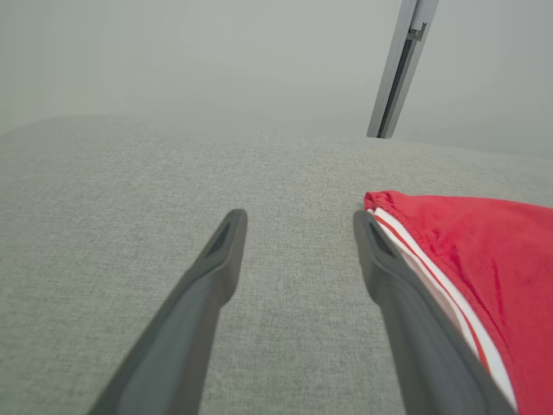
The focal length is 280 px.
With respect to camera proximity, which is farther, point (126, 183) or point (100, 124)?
point (100, 124)

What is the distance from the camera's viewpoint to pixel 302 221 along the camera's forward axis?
23.1cm

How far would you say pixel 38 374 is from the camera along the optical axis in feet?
0.47

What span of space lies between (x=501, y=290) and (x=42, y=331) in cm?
26.6

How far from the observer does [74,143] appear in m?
0.34

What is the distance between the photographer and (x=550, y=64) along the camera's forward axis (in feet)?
1.80

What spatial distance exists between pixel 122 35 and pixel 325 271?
2.177 ft

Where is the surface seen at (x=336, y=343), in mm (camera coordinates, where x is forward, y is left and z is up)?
(156, -34, -76)

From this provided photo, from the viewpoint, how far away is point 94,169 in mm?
288

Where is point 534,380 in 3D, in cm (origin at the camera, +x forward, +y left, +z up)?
(12.2, -12.6, -8.6)

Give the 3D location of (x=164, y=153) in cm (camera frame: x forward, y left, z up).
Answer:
(32.0, 12.1, 6.0)

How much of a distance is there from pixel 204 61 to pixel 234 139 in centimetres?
35.2

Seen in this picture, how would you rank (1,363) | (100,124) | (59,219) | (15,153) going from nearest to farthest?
(1,363) → (59,219) → (15,153) → (100,124)

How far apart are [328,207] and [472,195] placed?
0.16 m

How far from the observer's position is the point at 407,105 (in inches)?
25.59

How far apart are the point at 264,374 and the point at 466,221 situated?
17.7 cm

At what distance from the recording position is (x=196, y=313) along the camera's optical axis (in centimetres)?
7.1

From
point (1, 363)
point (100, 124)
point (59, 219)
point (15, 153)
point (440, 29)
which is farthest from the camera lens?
point (440, 29)

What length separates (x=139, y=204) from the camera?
243mm

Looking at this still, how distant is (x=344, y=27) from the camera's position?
0.55 metres

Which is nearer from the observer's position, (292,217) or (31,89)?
(292,217)

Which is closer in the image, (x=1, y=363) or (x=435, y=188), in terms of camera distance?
(x=1, y=363)

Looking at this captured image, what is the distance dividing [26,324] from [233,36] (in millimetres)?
588
